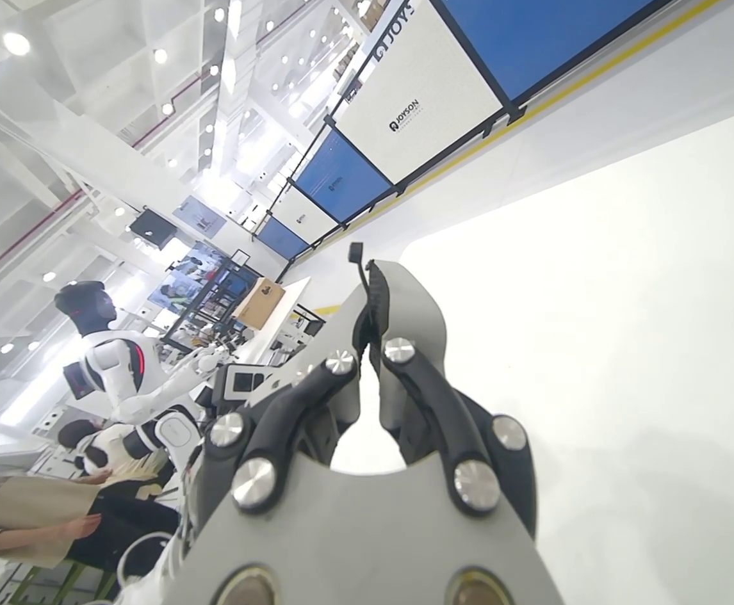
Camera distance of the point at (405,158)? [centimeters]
273.6 cm.

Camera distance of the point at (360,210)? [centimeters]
365.0 cm.

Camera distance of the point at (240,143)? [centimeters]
512.8 cm.

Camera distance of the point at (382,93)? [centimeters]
228.1 cm.

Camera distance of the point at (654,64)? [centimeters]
121.8 cm.

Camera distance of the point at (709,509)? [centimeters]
17.0 cm.

